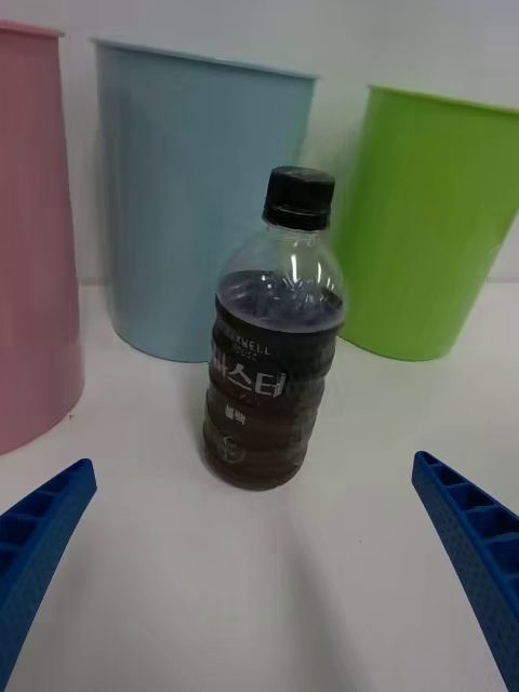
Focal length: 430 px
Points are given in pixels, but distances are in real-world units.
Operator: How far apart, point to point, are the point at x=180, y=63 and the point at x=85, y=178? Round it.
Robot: 20 cm.
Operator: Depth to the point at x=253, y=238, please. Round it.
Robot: 21 cm.
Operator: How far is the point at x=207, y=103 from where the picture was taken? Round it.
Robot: 26 cm.
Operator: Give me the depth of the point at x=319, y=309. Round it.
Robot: 20 cm.
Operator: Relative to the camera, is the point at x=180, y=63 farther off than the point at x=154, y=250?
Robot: Nope.
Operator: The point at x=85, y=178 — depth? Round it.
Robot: 41 cm.
